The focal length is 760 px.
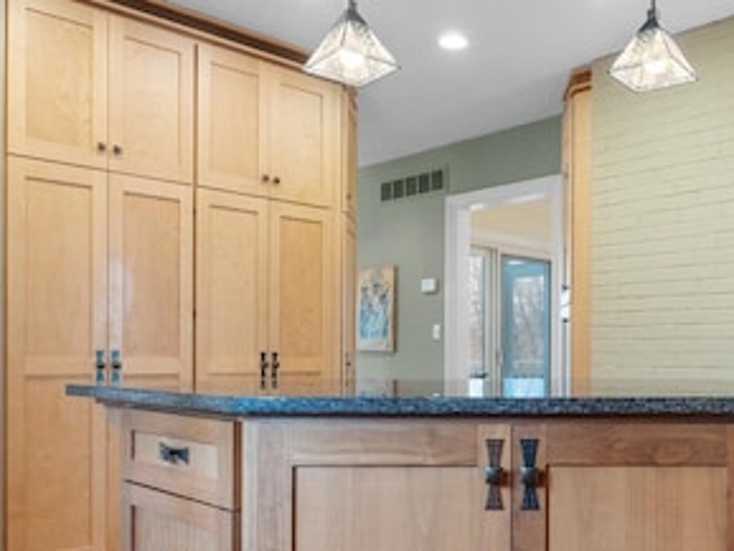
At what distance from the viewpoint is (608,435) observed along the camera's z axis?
1322mm

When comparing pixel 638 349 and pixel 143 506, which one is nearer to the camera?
pixel 143 506

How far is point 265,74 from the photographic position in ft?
13.8

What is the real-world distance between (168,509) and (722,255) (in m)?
2.89

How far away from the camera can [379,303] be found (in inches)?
263

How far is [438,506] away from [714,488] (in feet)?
1.68

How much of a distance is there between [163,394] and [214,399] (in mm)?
211

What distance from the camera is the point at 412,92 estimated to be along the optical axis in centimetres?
504

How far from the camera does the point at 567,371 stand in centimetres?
448

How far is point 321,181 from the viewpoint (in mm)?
4363

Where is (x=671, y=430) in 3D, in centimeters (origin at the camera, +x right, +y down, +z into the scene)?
(56, 28, 131)

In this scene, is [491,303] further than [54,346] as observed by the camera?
Yes

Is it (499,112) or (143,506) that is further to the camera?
(499,112)

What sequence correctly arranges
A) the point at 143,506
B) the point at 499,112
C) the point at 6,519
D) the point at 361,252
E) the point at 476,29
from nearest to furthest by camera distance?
the point at 143,506 → the point at 6,519 → the point at 476,29 → the point at 499,112 → the point at 361,252

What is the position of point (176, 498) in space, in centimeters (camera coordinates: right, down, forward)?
(-38, 46, 162)

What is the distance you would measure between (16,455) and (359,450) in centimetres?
243

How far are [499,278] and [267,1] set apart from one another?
174 inches

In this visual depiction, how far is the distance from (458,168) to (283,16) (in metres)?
2.43

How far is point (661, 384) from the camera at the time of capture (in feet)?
5.71

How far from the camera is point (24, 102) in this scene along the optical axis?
3.50 meters

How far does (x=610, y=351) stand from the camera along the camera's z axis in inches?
156

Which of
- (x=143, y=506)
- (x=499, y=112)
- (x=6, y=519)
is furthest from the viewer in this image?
(x=499, y=112)

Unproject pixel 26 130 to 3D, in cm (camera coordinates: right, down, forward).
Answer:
(-134, -56, 349)
